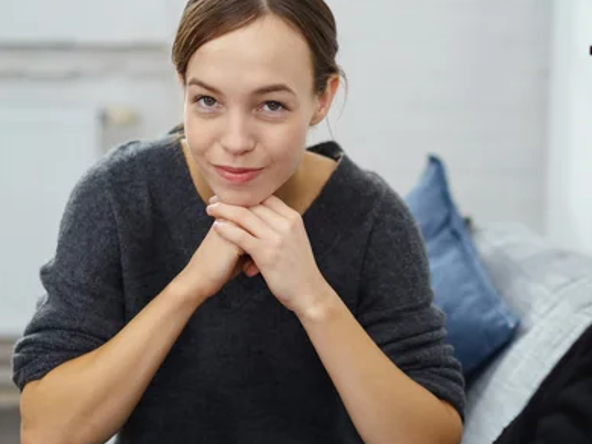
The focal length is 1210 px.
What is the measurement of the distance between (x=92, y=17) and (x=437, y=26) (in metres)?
0.97

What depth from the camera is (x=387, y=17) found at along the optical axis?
3294mm

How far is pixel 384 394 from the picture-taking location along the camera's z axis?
1.47 m

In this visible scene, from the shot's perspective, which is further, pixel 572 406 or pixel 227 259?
pixel 227 259

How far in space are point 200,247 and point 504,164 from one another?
6.37 ft

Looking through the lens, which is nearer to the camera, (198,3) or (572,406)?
(572,406)

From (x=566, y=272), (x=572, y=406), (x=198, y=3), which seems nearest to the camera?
(x=572, y=406)

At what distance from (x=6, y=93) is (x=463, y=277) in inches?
70.1

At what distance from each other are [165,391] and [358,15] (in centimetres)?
187

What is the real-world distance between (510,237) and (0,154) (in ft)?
5.04

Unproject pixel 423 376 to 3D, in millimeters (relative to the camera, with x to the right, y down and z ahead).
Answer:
(164, 199, 1551)

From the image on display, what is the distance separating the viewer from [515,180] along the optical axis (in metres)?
3.34

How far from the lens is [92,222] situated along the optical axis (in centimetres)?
159

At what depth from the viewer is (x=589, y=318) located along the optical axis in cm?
186

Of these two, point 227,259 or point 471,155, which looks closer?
point 227,259

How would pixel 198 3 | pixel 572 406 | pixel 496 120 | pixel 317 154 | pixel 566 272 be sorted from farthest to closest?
pixel 496 120 → pixel 566 272 → pixel 317 154 → pixel 198 3 → pixel 572 406

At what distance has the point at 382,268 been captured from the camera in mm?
1613

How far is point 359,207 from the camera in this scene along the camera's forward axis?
1.64 m

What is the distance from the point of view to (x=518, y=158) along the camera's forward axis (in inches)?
131

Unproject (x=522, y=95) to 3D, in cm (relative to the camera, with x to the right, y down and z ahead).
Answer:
(62, -35, 330)

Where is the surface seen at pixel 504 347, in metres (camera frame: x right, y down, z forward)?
(0.35, 0.21, 2.02)

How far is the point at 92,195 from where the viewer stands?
1605 mm

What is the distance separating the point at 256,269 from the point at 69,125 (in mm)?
1894
